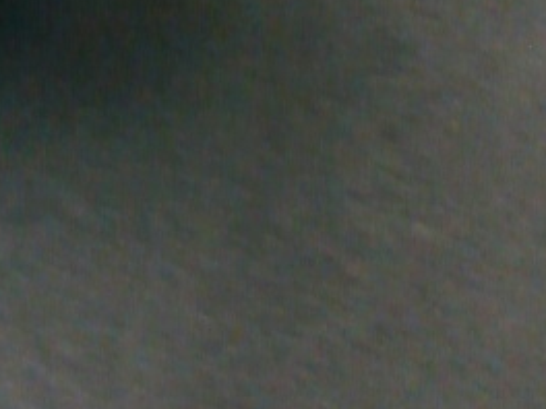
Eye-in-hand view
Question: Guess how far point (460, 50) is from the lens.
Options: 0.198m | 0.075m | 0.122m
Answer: 0.198m

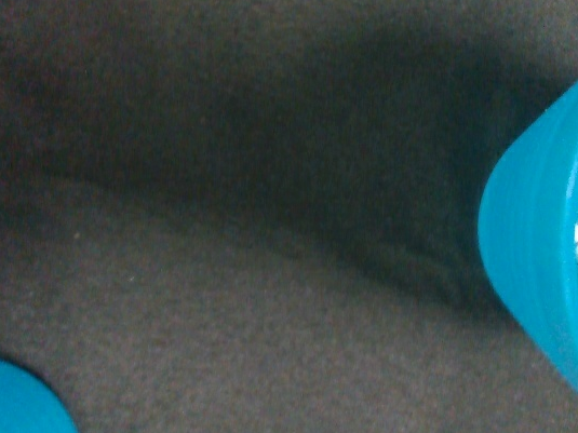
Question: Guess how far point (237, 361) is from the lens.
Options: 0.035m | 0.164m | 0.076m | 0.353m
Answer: 0.164m

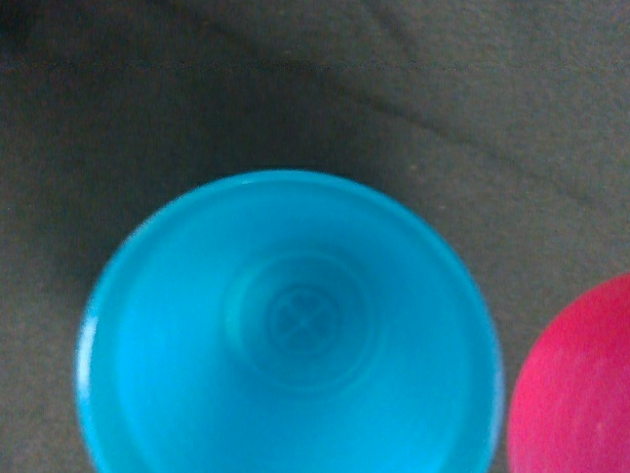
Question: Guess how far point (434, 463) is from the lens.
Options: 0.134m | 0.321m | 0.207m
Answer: 0.134m

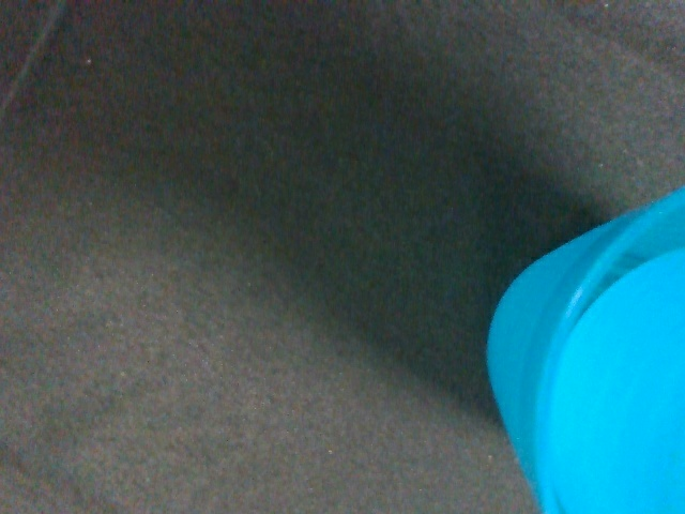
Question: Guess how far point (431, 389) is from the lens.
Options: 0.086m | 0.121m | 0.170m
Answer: 0.170m

